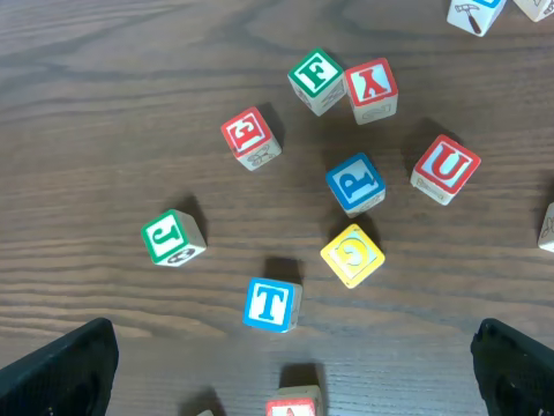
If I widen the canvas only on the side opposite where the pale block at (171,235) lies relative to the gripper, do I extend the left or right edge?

right

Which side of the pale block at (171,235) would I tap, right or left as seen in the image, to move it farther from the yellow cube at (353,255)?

right

